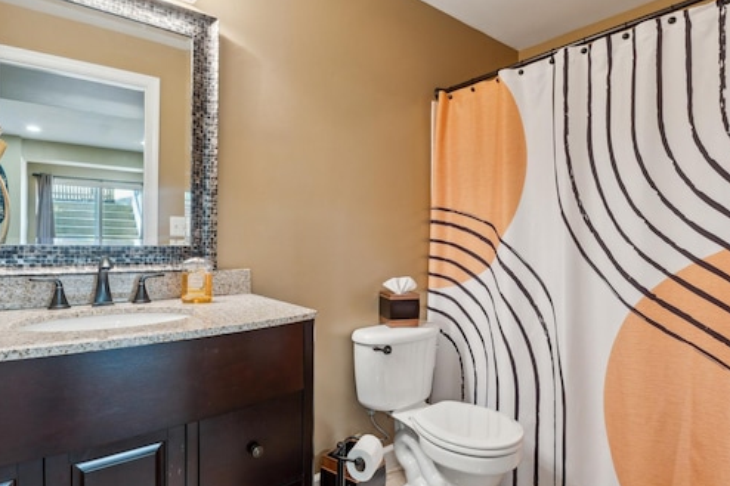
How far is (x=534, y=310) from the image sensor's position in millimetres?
1935

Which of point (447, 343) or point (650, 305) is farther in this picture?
point (447, 343)

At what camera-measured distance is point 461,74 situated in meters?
2.49

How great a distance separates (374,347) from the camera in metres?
1.89

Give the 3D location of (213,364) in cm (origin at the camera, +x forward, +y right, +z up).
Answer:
(103, -38, -30)

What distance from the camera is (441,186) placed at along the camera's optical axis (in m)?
2.29

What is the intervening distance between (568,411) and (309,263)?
128cm

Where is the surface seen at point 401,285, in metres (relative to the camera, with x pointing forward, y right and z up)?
(2.06, 0.17, -0.21)

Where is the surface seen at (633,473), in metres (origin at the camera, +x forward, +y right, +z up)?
(1.66, 1.04, -0.89)

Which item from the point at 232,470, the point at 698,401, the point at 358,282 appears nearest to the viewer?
the point at 232,470

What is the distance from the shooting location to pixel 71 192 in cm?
132

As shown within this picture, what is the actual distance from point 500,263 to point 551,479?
3.19ft

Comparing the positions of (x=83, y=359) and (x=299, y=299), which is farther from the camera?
(x=299, y=299)

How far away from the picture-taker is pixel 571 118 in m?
1.86

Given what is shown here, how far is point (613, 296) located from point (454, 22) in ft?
5.56

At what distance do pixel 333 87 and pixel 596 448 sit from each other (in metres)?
1.91

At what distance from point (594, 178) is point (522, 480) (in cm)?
139

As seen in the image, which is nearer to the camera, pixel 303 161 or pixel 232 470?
pixel 232 470

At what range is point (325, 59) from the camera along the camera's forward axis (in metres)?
1.92

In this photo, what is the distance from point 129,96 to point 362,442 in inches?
56.0

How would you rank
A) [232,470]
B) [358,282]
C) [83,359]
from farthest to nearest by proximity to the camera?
[358,282] > [232,470] > [83,359]

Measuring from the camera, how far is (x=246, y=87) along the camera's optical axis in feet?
5.49

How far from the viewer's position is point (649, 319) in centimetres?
163
